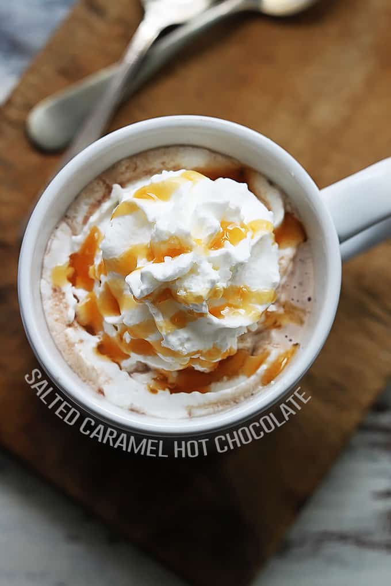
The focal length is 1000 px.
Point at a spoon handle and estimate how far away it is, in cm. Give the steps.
Pixel: (114, 88)
Edges: (63, 165), (153, 22)
Apparent size = √((153 - 63)² + (165 - 22)²) = 169 px
Physical size ≈ 5.9 cm
Depth = focal length · physical size / apparent size = 1000 · 5.9 / 169 = 34.9 cm
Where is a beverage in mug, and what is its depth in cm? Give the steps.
Pixel: (179, 284)
Edges: (79, 373), (282, 192)
Apparent size = √((282 - 79)² + (373 - 192)²) = 272 px
Physical size ≈ 7.7 cm
Depth = focal length · physical size / apparent size = 1000 · 7.7 / 272 = 28.3 cm
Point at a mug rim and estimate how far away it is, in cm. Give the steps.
Pixel: (245, 404)
Edges: (97, 141), (254, 415)
Apparent size = √((254 - 97)² + (415 - 141)²) = 316 px
Physical size ≈ 8.8 cm
Depth = focal length · physical size / apparent size = 1000 · 8.8 / 316 = 27.8 cm
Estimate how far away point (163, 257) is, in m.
0.267
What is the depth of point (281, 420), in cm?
34.3
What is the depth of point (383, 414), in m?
0.373
